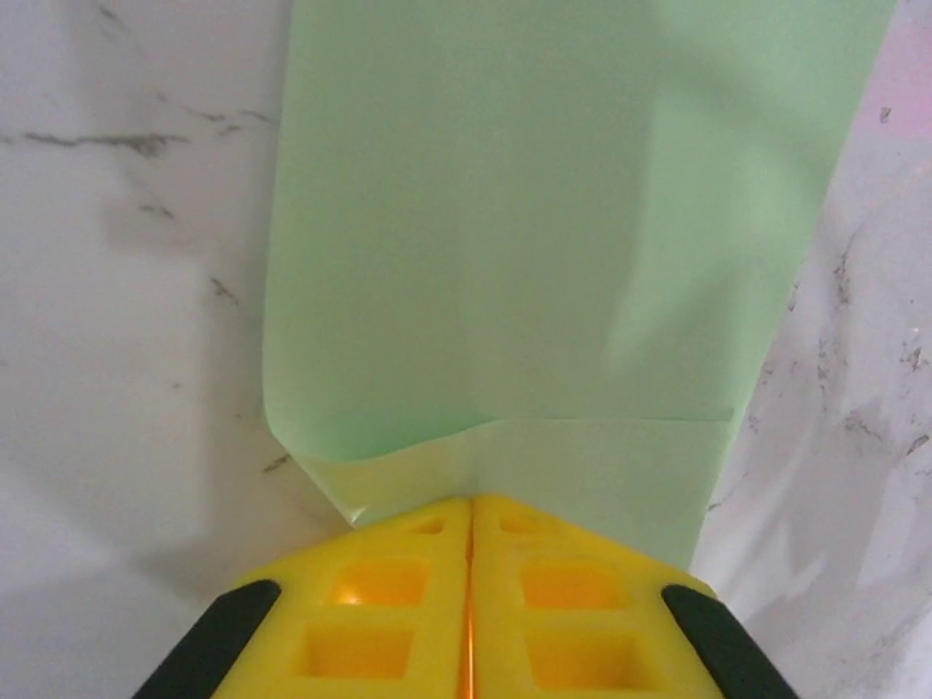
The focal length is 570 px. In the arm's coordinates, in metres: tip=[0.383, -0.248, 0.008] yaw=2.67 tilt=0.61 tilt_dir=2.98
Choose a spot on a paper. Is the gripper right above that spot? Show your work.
Paper: pixel (554, 219)
Where the gripper would land: (469, 524)
Error right in the image: about 0.013 m
Error up in the image: about 0.050 m
Image right, in the arm's axes = (cos(yaw), sin(yaw)) = (cos(2.67), sin(2.67)) = (-0.891, 0.454)
Image up, in the arm's axes = (-sin(yaw), cos(yaw)) = (-0.454, -0.891)
Move = error right * image right + error up * image up = 0.013 * (-0.891, 0.454) + 0.050 * (-0.454, -0.891) = (-0.034, -0.039) m
Target = tip + move = (0.383, -0.248) + (-0.034, -0.039) = (0.349, -0.287) m
Distance to move = sqrt((-0.034)^2 + (-0.039)^2) = 0.052 m
Lined up (within 0.02 m)? 0.052 >= 0.02, so no
